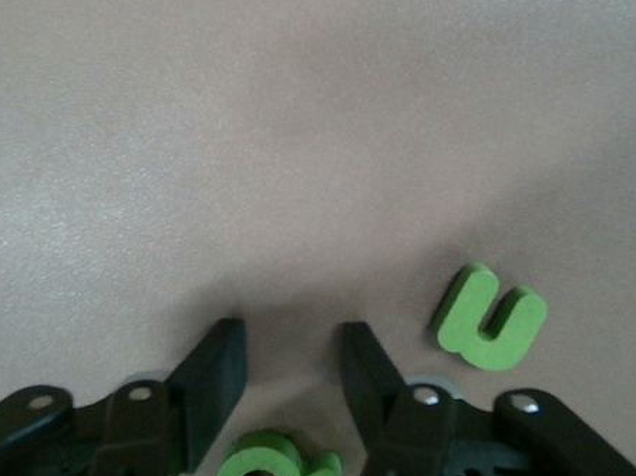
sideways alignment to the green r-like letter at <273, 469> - Left 0.4 centimeters
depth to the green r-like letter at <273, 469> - 15.1 centimeters
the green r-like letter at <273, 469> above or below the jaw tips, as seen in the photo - Below
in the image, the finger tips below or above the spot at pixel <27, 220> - Below
